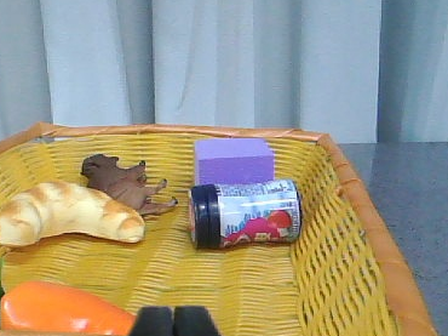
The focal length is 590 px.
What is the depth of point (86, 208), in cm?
44.1
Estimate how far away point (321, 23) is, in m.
0.674
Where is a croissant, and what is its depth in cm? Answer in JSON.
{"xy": [67, 214], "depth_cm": 43.4}
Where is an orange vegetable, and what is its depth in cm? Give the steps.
Location: (64, 311)
Edges: (0, 304), (127, 311)
Size in pixels = √((127 - 0)² + (311 - 304)²) = 127 px
True size ≈ 6.3 cm
Distance = focal length × true size / size in pixels = 590 × 6.3 / 127 = 29.3 cm
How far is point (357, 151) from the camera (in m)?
0.699
